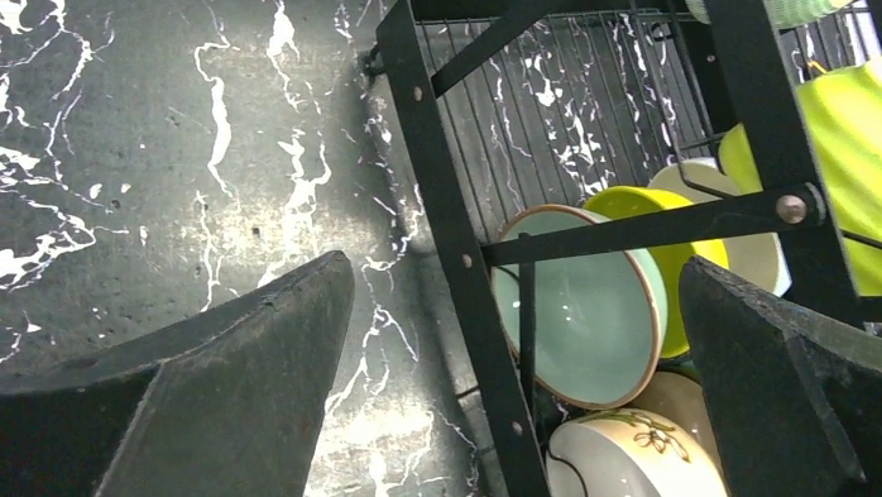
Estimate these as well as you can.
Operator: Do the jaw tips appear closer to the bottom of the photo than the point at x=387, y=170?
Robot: yes
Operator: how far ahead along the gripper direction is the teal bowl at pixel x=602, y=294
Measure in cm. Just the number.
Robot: 8.5
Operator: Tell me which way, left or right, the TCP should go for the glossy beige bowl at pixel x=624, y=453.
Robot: right
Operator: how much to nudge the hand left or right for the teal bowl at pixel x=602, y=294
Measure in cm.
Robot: right by 5.0
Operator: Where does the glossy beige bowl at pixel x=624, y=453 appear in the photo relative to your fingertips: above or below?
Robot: below
